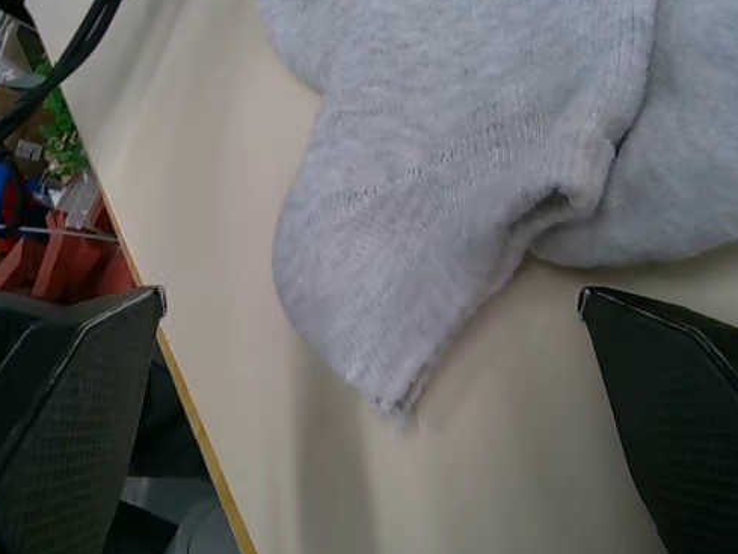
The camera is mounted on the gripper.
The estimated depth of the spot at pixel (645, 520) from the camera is 8.6 centimeters.
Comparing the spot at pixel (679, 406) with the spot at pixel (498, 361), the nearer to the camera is the spot at pixel (679, 406).
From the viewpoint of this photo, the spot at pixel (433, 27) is 12.6 centimeters away.
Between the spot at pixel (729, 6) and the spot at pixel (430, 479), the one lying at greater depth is the spot at pixel (430, 479).
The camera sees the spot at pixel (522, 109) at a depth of 10.2 centimeters.
